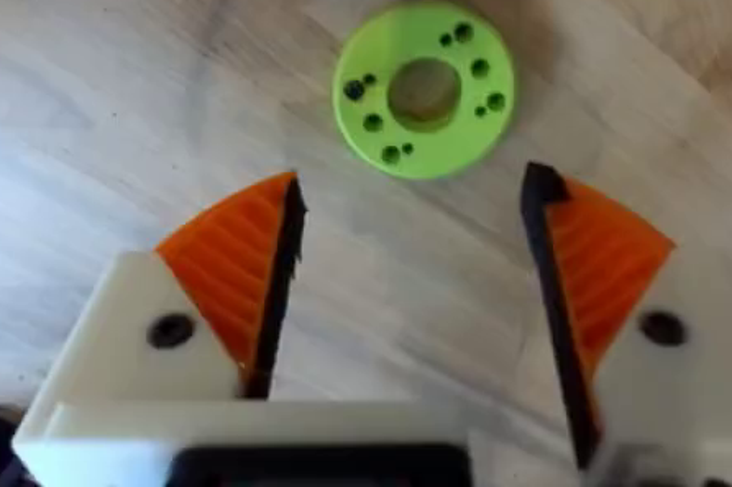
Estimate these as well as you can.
1. How wide must the gripper open to fit around the green round holed disc (inches)? Number only.
3.4
